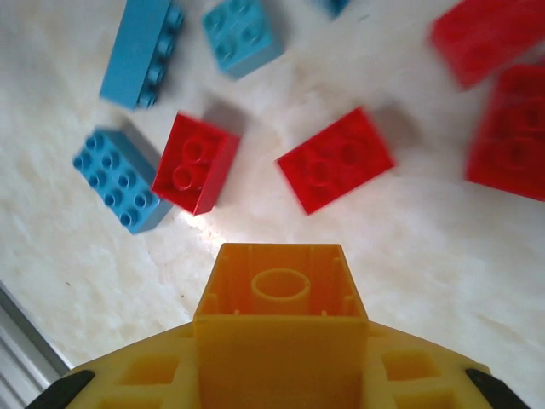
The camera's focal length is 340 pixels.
Is the red lego at [195, 162] wider than what fits between fingers that open to 6 cm? Return JSON. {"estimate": false}
what's the camera-frame offset from the light blue lego at [121, 180] to the red lego at [195, 162] (left/right, up/down, forward/back)? [cm] Count right and down and forward as positive. Return JSON. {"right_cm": 4.9, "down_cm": -0.8, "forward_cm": -1.8}
